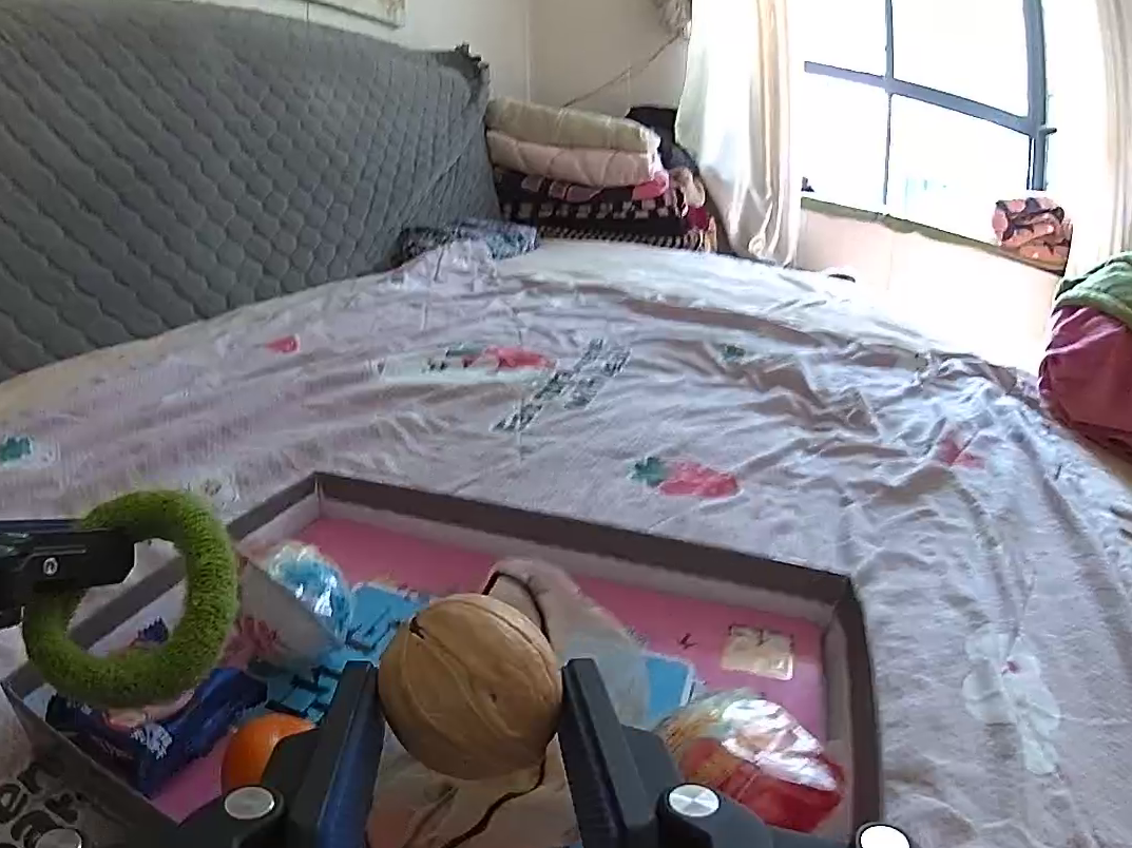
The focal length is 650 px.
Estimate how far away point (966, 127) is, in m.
2.130
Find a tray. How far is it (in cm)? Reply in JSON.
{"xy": [723, 619], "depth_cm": 29.0}
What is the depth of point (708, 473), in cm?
44.2
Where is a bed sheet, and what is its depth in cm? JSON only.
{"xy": [465, 400], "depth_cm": 54.9}
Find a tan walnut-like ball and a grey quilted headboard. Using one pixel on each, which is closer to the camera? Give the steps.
Tan walnut-like ball: at (471, 680), depth: about 10.3 cm
Grey quilted headboard: at (84, 171), depth: about 67.2 cm
Compare the depths: 10.3 < 67.2
Closer to the camera: tan walnut-like ball
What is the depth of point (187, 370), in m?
0.625
